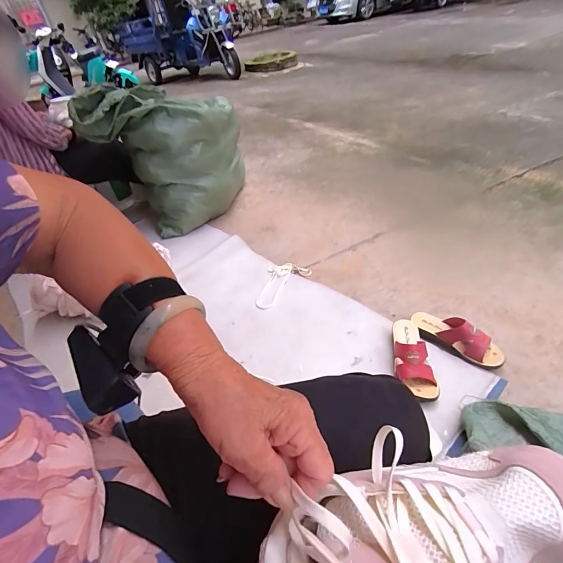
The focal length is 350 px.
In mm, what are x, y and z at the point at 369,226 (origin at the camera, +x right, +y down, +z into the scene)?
(334, -211, 1330)

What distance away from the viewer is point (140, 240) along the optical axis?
28.7 cm

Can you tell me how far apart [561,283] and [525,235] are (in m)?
0.288

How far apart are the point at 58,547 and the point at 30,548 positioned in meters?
0.016

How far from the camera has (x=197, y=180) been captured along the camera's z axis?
136.1 cm

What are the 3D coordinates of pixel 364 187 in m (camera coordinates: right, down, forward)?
(0.376, -0.423, 1.576)

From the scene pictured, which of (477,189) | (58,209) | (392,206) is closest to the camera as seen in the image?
(58,209)

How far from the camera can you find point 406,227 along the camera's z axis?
1259 mm

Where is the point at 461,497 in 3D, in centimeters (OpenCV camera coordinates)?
(12.2, 14.7, 23.7)

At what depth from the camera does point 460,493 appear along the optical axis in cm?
23.8

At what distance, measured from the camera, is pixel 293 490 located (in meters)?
0.222

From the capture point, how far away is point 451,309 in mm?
986

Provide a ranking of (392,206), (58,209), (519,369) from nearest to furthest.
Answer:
(58,209), (519,369), (392,206)

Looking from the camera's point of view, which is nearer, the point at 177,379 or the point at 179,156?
the point at 177,379

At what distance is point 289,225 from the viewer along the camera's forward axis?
148.5 centimetres

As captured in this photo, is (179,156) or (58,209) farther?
(179,156)

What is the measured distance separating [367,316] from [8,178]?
902 millimetres

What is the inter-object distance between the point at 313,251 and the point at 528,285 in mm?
675

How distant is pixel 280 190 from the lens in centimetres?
183.9

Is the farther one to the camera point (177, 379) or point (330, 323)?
point (330, 323)

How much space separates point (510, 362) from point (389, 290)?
14.22 inches

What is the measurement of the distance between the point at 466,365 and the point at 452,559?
717 mm

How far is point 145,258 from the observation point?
27.8 cm
